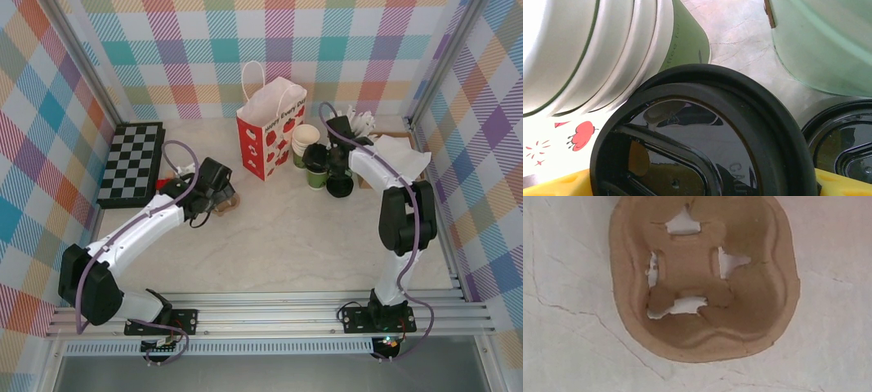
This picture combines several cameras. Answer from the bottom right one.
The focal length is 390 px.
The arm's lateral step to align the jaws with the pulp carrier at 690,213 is 0.7 centimeters to the right.
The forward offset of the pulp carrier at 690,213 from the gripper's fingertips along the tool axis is 16.9 centimeters.
